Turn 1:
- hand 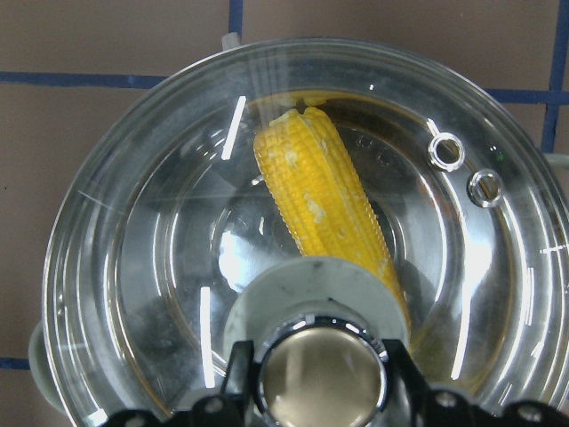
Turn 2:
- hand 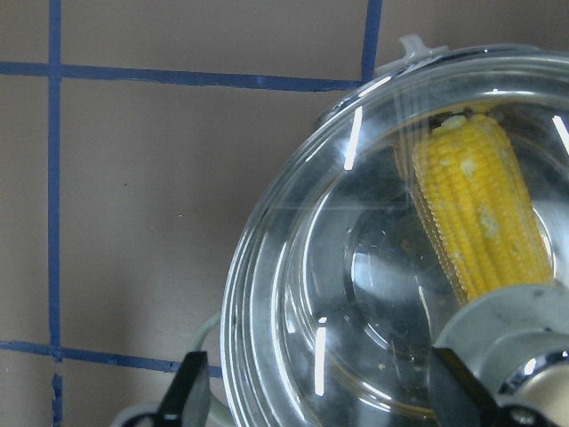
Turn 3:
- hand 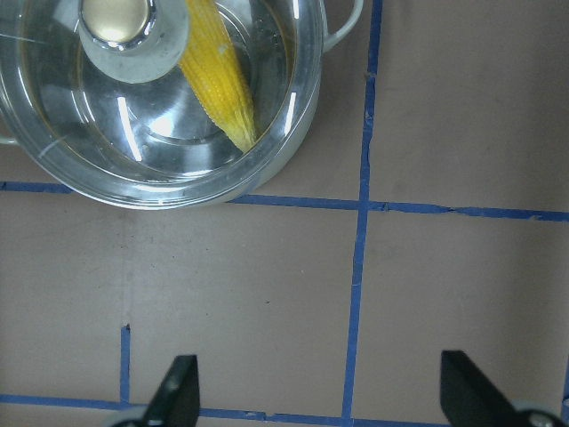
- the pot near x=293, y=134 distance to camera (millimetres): 302
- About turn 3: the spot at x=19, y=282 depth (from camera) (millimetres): 443
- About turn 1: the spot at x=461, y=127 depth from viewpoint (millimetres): 193
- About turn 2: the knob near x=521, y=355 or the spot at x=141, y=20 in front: knob near x=521, y=355
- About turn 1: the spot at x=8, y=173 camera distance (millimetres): 328
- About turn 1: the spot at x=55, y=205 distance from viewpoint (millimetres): 330
